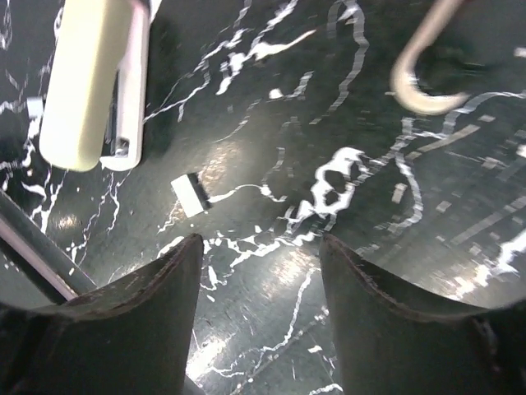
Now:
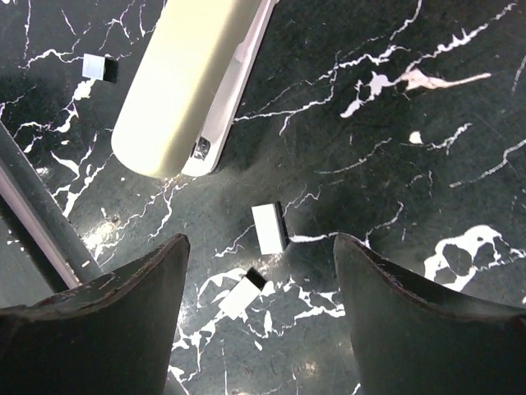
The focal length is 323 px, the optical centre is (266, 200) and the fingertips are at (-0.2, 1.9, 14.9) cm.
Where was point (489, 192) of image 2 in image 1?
[341, 120]
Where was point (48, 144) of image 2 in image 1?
[18, 178]
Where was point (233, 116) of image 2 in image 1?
[143, 116]
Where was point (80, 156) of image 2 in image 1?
[44, 180]
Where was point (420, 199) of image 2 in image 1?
[292, 140]
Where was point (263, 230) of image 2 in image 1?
[184, 199]
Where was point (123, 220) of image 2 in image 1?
[86, 222]
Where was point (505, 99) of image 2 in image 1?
[328, 46]
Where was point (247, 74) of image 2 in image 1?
[143, 81]
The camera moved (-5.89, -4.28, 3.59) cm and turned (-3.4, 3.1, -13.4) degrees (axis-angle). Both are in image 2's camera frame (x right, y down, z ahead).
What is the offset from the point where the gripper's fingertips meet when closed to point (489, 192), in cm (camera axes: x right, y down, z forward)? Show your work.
In image 1: (341, 120)
Lens distortion: small
Without the rotation = (341, 120) rotated by (3.4, -3.1, 13.4) degrees = (343, 118)
Disparity in x = 343 − 489 = -146 px
Pixels from centre = 343 − 266 = 77 px
Depth = (focal length × move right − pixels from centre × move ahead) / disparity = (323 × (-5.89) − 77 × 3.59) / (-146) = (-1902.47 − 276.43) / (-146) = -2178.9 / (-146) = 14.9 cm
Right of the camera = (x − centre x) × depth / focal length = (489 − 266) × 14.9 / 323 = 10.3 cm
Down from the camera = (y − centre y) × depth / focal length = (192 − 200) × 14.9 / 323 = -0.4 cm
Offset = (right, down, depth) − fingertips = (10.3, -0.4, 14.9) − (-0.2, 1.9, 14.9) = (10.5, -2.3, 0.0) cm
Between the fingers? no
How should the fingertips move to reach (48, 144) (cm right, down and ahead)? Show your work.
In image 1: (18, 178)
Lens distortion: small
Without the rotation = (18, 178) rotated by (3.4, -3.1, 13.4) degrees = (1, 95)
Disparity in y = 95 − 144 = -49 px
Pixels from centre = 95 − 200 = -105 px
Depth = (focal length × move down − pixels from centre × move ahead) / disparity = (323 × (-4.28) − (-105) × 3.59) / (-49) = (-1382.44 − (-376.95)) / (-49) = -1005.49 / (-49) = 20.5 cm
Right of the camera ≈ -14.1 cm
Down from the camera ≈ -3.6 cm
Offset = (right, down, depth) − fingertips = (-14.1, -3.6, 20.5) − (-0.2, 1.9, 14.9) = (-13.9, -5.5, 5.6) cm
Between the fingers? no
